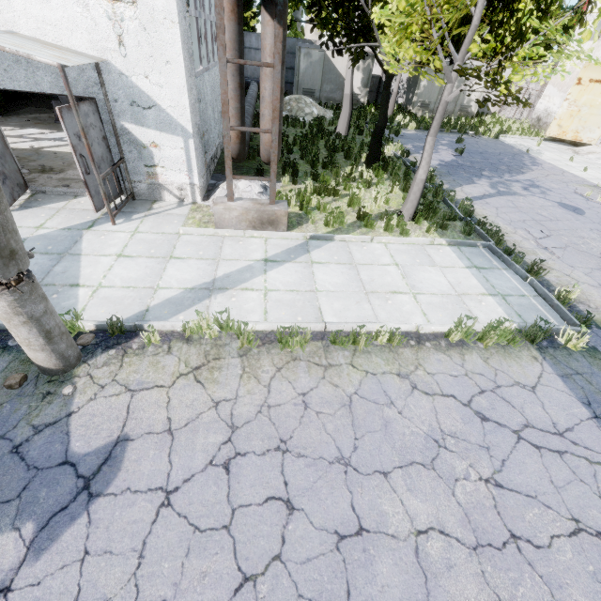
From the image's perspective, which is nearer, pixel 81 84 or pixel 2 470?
pixel 2 470

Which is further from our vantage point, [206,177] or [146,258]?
[206,177]

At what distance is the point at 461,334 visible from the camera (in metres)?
5.20

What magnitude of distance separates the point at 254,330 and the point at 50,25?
7232mm

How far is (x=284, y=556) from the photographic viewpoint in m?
2.86

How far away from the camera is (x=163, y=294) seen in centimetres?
544

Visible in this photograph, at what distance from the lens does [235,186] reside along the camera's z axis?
8.38 meters

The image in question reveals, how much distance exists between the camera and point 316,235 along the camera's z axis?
7.36 m

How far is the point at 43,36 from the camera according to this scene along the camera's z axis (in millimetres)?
5961

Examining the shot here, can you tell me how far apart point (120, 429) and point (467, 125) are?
26.9m

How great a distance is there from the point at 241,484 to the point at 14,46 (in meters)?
7.69

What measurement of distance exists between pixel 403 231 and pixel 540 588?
22.5 ft

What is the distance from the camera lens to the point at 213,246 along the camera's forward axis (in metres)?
6.79

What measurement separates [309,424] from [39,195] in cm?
904

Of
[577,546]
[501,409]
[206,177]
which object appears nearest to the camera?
[577,546]

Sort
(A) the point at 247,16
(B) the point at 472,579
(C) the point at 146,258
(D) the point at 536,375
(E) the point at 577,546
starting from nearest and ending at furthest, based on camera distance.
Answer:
1. (B) the point at 472,579
2. (E) the point at 577,546
3. (D) the point at 536,375
4. (C) the point at 146,258
5. (A) the point at 247,16

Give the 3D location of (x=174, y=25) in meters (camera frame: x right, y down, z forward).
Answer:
(-2.53, -5.50, 6.02)

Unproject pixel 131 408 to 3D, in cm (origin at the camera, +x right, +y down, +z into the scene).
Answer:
(-213, 136, 380)

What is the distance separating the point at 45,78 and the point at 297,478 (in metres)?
9.12

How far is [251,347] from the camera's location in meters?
4.71

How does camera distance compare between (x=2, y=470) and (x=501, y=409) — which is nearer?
(x=2, y=470)

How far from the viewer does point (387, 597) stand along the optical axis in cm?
271

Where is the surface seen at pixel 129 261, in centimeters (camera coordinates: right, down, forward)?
(-346, -79, 607)
